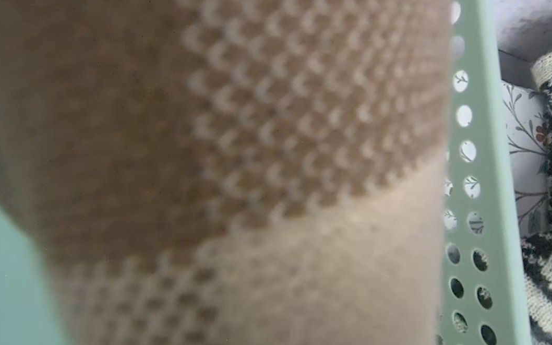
> Work out how far point 523,127 is from the camera's viewpoint. Measure in m. Round it.
0.22 metres
> I'm wondering how far point 459,206 is from point 541,304. Measure in m. Round it.
0.10 metres
> Give me the depth of point 465,87. Measure in m. Round it.
0.14 metres
> If I drew a straight line from point 472,312 to point 465,165, how long would it be? Measure in m. Round it.
0.06 metres
> Out of point 465,81 and point 541,304, which is closer in?
Point 465,81
> Tell me the distance from the camera to point 459,206. Measure in m. Round it.
0.15 metres
> What's the distance from my viewpoint to point 472,312? Measure in m. Round it.
0.15 metres
> please estimate depth for point 465,165
Measure in m. Round it.
0.14 metres
